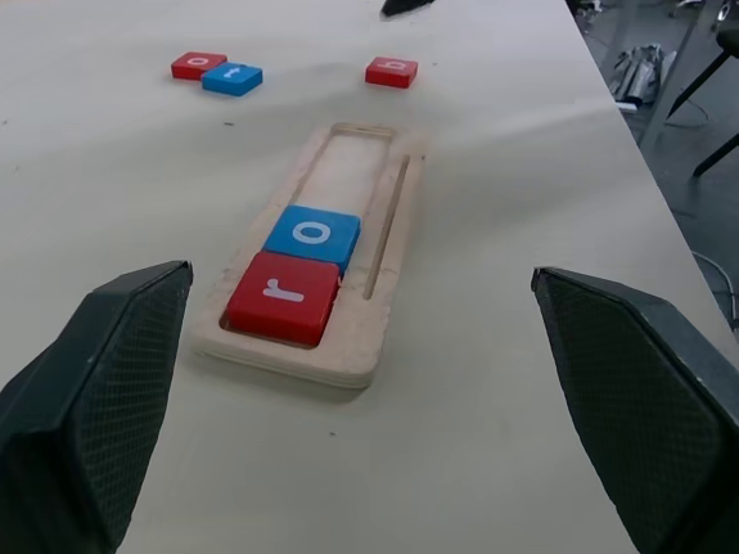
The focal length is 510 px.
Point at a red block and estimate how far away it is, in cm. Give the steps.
Pixel: (283, 296)
Edge pixels: (236, 288), (332, 306)
Size in pixels = √((332 − 236)² + (306 − 288)²) = 98 px
Actual size ≈ 3.4 cm
Depth = focal length × actual size / size in pixels = 510 × 3.4 / 98 = 17.7 cm
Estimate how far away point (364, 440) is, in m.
0.151
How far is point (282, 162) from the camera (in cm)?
27.8
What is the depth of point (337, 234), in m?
0.205
